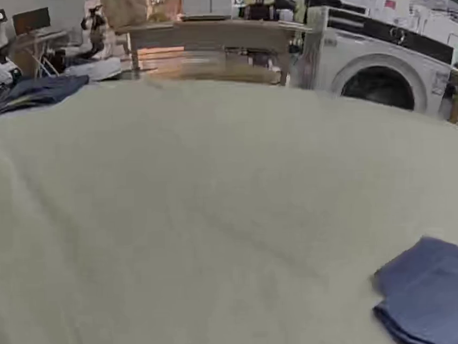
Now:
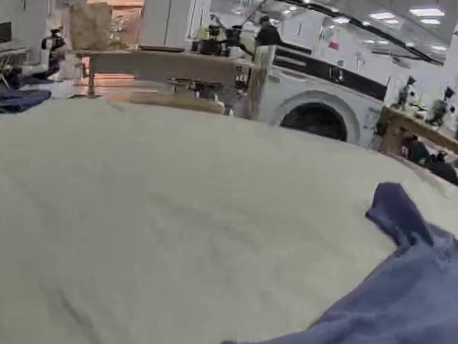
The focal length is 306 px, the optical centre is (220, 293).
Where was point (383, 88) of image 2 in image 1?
[448, 49]
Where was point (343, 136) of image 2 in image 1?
[410, 103]
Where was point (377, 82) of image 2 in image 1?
[439, 42]
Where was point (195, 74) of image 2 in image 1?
[245, 41]
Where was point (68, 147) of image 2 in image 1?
[99, 145]
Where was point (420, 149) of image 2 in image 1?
out of view
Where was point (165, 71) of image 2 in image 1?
[212, 40]
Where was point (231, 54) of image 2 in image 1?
[281, 17]
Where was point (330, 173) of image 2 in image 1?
[399, 155]
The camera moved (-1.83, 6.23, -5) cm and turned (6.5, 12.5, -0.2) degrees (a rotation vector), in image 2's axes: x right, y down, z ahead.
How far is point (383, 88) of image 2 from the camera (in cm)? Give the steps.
Match in image 1: (448, 49)
Lens distortion: too large to triangulate
Depth by eye ≈ 110.2 cm
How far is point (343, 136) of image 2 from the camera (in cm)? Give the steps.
Match in image 1: (410, 103)
Lens distortion: too large to triangulate
Depth by eye ≈ 130.4 cm
